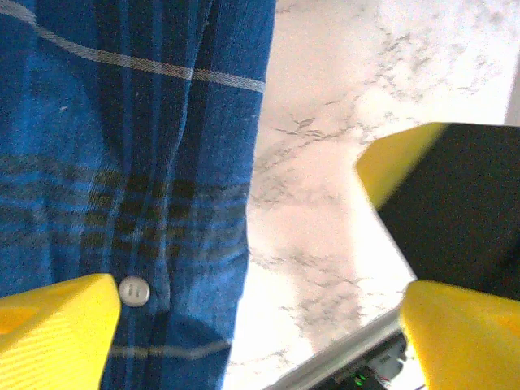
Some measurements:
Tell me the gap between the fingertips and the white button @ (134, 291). About 6.2 centimetres
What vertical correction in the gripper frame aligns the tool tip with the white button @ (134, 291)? Down 2.5 centimetres
